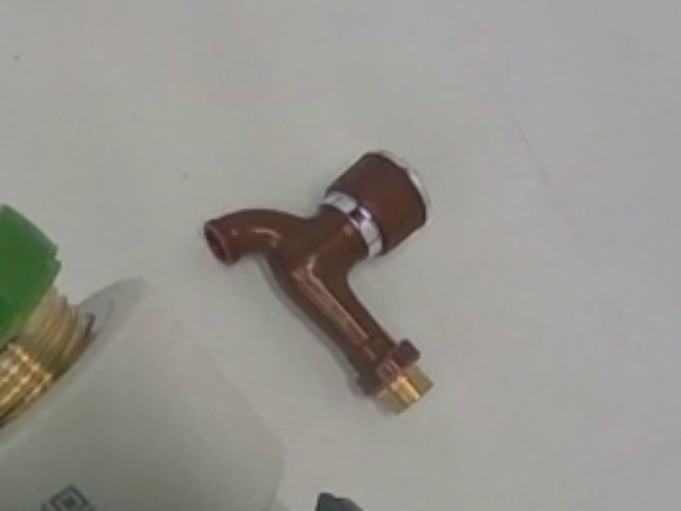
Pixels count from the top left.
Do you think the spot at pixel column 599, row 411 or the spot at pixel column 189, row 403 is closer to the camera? the spot at pixel column 189, row 403
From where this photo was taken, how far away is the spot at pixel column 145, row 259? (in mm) 401 millimetres
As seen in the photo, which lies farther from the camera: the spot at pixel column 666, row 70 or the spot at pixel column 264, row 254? the spot at pixel column 666, row 70
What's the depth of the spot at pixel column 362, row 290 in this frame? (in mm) 431 millimetres
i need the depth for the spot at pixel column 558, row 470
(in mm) 429 millimetres
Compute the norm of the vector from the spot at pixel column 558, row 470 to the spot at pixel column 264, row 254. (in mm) 152 millimetres
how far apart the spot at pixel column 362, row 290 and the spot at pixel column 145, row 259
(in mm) 92 millimetres
